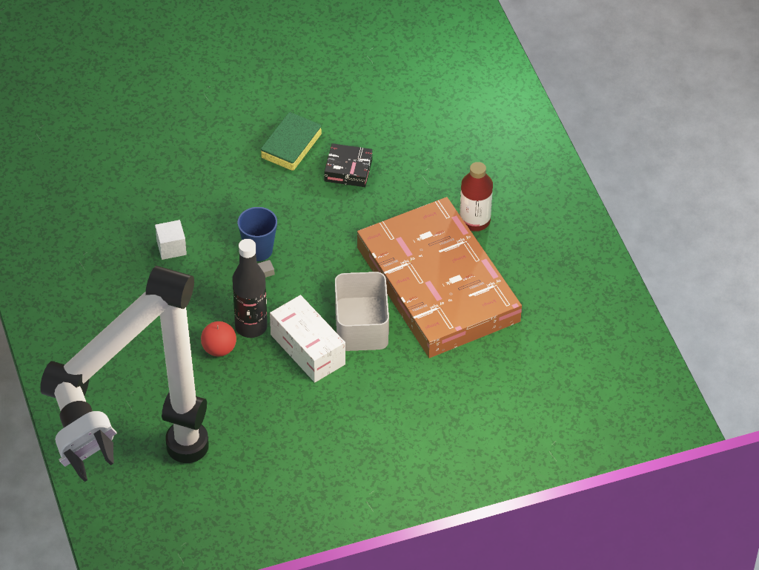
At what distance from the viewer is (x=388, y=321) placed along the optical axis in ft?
15.01

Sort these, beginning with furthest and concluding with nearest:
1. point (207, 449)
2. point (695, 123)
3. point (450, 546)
point (695, 123), point (207, 449), point (450, 546)

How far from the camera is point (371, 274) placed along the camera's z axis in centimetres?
463.2

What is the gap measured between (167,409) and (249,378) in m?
0.25

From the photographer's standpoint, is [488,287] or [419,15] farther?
[419,15]

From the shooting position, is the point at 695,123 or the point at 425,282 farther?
the point at 695,123

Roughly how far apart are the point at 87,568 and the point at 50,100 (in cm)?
111.1

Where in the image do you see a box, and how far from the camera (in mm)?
[348, 165], 4854 mm

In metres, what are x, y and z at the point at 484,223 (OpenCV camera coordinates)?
(0.201, -0.117, 4.782)

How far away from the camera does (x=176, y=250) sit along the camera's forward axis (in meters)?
4.73

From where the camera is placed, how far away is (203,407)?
172.35 inches

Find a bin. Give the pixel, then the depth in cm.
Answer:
[362,310], 466.3 cm

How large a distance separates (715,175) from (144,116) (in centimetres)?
173.0

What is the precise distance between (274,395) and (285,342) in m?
0.11

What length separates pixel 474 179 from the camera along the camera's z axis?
470.2 cm

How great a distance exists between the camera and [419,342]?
4614mm

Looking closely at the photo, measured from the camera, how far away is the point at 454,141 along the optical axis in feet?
16.20

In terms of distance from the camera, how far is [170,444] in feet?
14.53

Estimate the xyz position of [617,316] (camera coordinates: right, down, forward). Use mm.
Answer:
(443, 59, 4664)
